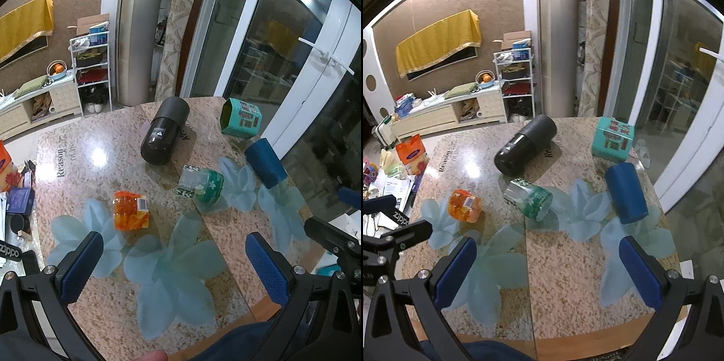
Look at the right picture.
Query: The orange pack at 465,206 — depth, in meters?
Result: ~0.304 meters.
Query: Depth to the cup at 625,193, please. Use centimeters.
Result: ~31.0 centimeters.
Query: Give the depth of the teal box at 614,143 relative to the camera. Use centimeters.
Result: ~36.6 centimeters.
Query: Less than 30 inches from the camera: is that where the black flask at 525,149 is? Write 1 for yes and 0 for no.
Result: 1
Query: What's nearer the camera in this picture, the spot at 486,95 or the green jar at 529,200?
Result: The green jar at 529,200.
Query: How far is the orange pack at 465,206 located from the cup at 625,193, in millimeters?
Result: ~318 millimeters.
